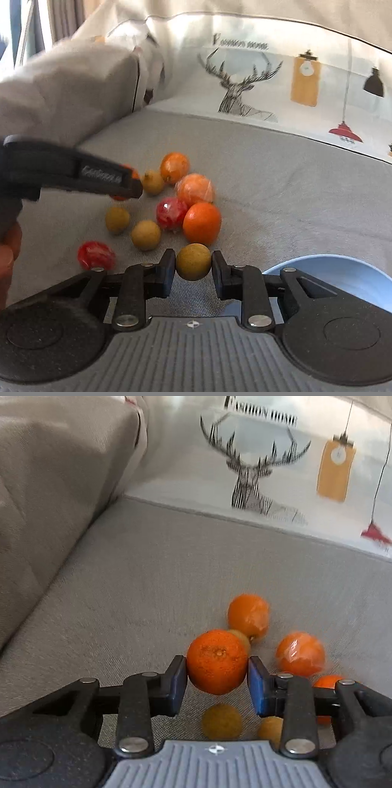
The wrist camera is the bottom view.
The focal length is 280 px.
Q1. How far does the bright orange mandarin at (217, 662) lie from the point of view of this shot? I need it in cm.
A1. It's about 13.8 centimetres away.

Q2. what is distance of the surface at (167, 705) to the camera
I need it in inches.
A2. Around 3.9 inches.

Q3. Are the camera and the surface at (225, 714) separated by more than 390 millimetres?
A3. no

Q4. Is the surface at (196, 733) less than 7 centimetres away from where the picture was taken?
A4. no

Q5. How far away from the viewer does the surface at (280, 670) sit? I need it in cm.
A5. Estimated at 21.4 centimetres.

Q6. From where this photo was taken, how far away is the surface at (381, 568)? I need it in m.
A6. That's 0.365 metres.

